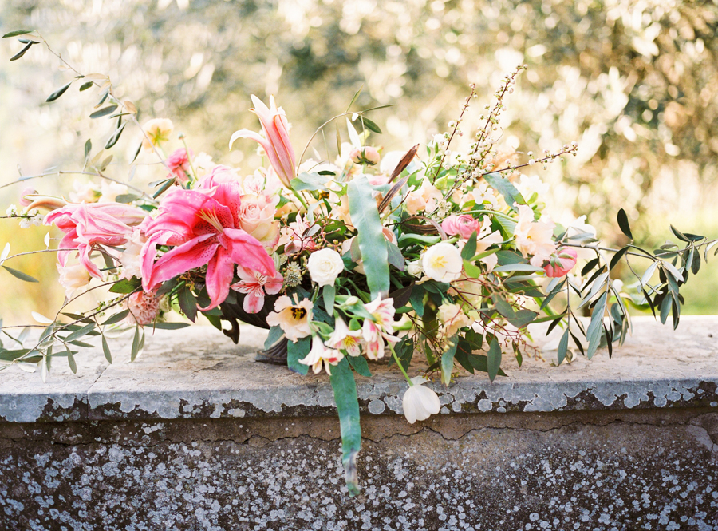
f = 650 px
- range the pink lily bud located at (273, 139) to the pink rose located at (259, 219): 125 millimeters.
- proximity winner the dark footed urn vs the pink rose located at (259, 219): The pink rose.
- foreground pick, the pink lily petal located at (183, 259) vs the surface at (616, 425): The pink lily petal located at (183, 259).
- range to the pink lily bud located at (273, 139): 813 millimeters.
